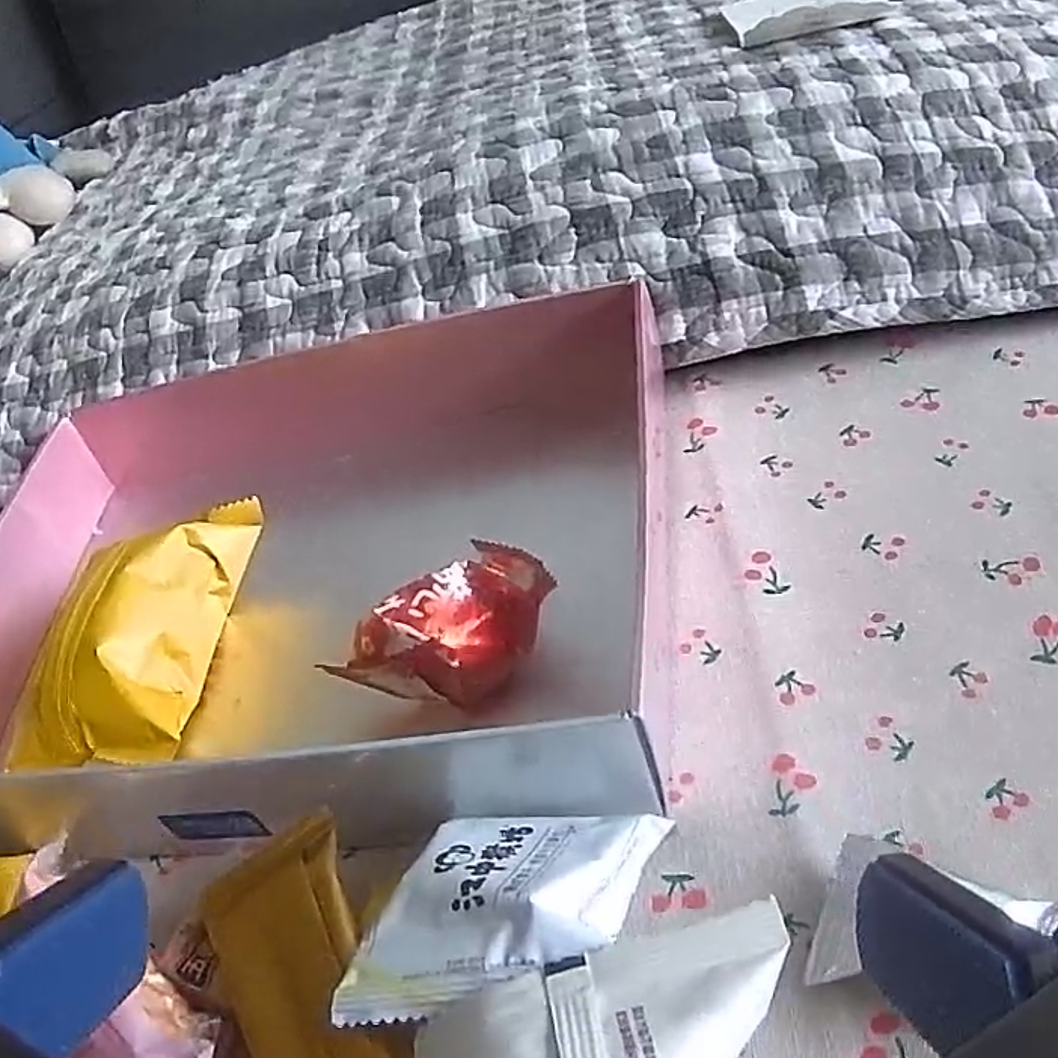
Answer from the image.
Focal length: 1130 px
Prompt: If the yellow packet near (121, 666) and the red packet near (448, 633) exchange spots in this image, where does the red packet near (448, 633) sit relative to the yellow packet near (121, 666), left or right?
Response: Left

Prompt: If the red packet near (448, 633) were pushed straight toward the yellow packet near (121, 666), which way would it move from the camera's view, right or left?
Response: Left

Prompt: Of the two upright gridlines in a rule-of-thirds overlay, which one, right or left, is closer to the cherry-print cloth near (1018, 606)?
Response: Right

